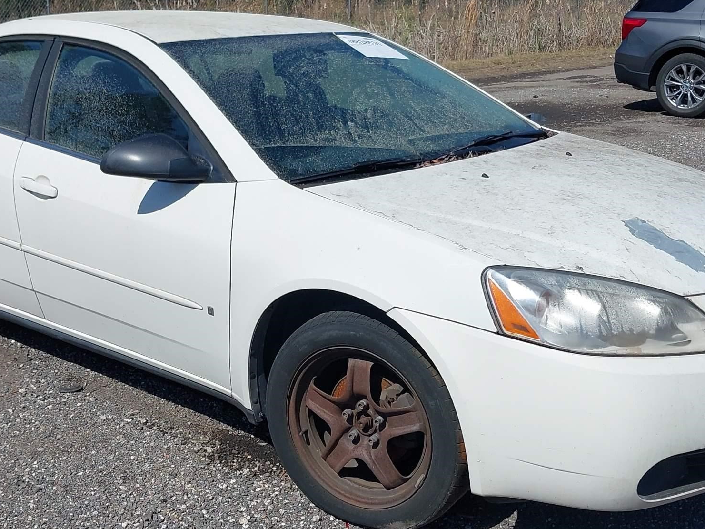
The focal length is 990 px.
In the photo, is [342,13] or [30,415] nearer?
[30,415]

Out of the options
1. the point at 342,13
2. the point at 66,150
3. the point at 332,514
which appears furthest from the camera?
the point at 342,13

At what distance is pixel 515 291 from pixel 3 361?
111 inches

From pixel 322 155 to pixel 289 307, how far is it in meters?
0.57

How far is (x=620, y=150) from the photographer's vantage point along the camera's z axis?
429 cm

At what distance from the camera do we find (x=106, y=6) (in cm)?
2035

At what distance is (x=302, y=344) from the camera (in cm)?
317

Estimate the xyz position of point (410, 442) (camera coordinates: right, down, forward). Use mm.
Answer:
(181, 562, 3127)

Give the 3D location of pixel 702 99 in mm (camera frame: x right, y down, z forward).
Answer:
(4233, -2001, 12060)

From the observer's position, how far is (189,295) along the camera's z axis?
3466mm

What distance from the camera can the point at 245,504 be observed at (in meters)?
3.40

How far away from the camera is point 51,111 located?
401 centimetres

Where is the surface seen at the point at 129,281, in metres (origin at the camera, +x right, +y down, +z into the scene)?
(-0.83, 0.06, 3.65)

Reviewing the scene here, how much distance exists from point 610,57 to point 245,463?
65.0ft

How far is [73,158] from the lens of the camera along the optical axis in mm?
3826

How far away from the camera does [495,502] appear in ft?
10.5

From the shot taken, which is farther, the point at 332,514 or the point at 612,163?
the point at 612,163

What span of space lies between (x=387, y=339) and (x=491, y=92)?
1292cm

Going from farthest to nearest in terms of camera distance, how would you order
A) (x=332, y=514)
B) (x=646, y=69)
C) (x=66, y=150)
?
1. (x=646, y=69)
2. (x=66, y=150)
3. (x=332, y=514)

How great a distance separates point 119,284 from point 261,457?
84 cm

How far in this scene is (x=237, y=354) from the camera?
340 centimetres

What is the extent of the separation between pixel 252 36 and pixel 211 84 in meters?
0.51

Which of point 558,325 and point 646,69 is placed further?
point 646,69
